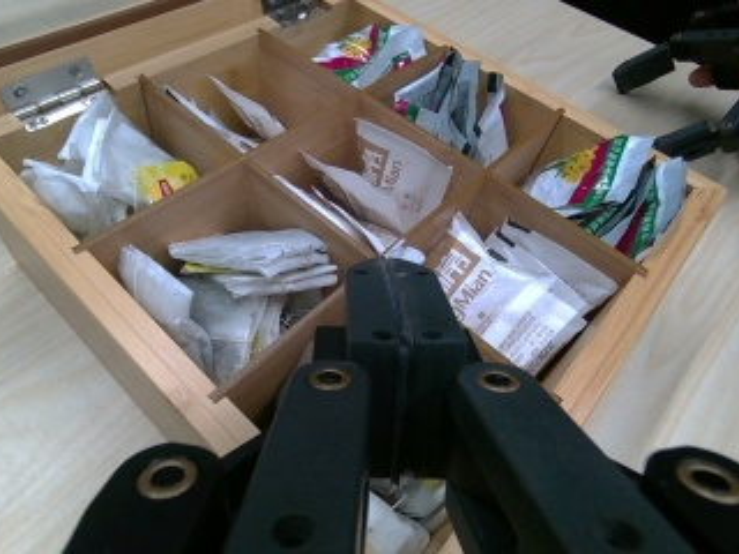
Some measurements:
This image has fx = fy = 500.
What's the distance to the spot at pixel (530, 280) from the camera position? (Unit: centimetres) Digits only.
20.3
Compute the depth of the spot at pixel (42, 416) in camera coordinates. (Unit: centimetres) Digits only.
19.6
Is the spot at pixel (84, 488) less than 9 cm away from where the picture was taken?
Nope
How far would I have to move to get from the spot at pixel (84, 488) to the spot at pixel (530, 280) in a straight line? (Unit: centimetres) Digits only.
19.0
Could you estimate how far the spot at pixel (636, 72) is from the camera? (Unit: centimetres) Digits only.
39.9
